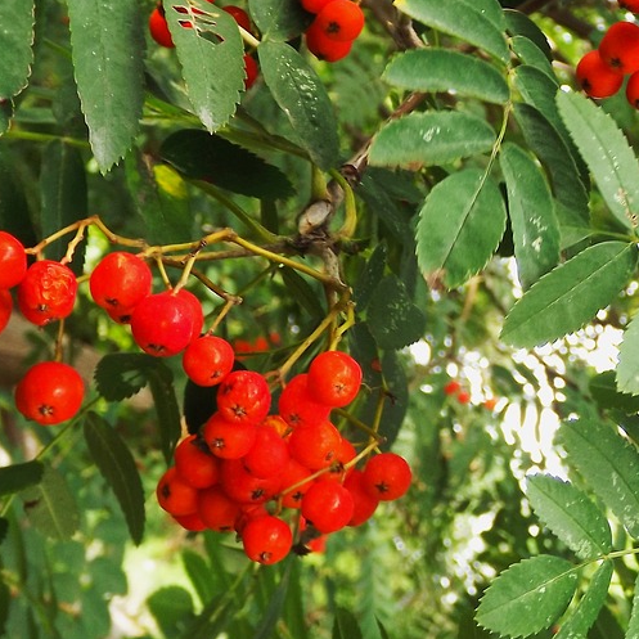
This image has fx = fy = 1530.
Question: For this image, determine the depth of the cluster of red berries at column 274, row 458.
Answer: 284 millimeters

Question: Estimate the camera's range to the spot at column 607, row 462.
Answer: 271 millimeters

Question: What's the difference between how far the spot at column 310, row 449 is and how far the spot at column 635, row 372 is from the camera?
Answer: 49 millimeters

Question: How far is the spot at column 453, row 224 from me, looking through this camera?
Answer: 242 millimeters

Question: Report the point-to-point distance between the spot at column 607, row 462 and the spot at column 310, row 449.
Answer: 56 millimeters

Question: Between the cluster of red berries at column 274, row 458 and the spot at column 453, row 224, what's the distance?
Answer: 70 millimeters

